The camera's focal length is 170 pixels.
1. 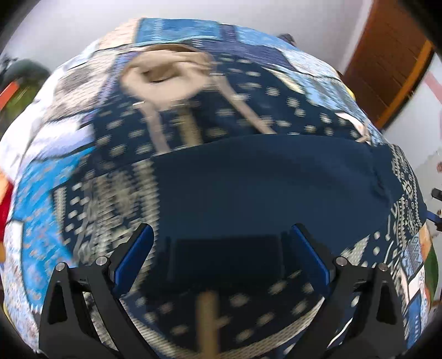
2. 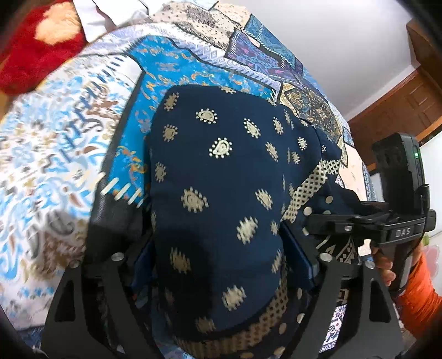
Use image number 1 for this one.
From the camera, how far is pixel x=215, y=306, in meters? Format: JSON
{"answer_m": 0.110}
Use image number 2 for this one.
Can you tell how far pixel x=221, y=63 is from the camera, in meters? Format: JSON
{"answer_m": 0.275}
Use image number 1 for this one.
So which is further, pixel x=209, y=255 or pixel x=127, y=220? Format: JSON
{"answer": "pixel x=127, y=220"}
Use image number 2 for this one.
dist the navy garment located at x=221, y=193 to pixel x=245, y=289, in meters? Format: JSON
{"answer_m": 0.051}
